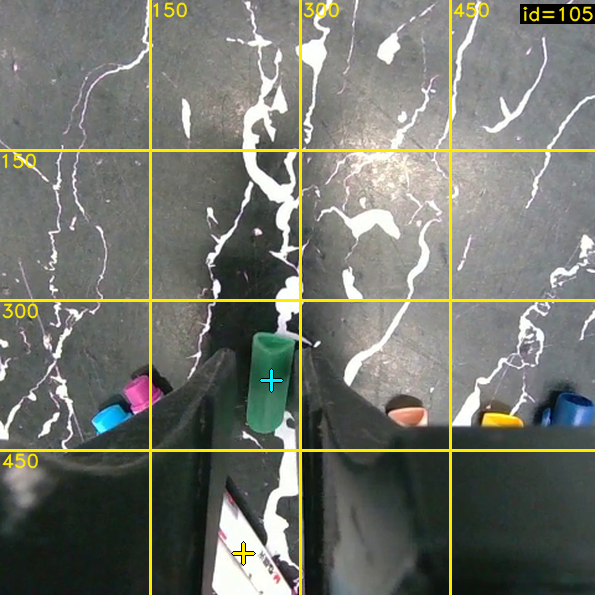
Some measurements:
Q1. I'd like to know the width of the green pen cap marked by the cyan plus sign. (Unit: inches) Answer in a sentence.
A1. Width-wise, the green pen cap marked by the cyan plus sign comes in at 0.5 inches.

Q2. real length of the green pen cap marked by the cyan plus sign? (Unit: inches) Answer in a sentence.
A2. The overall length of the green pen cap marked by the cyan plus sign works out to 1.3 inches.

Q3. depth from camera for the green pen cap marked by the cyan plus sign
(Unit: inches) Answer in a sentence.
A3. The distance from the camera to the green pen cap marked by the cyan plus sign is 5.9 inches.

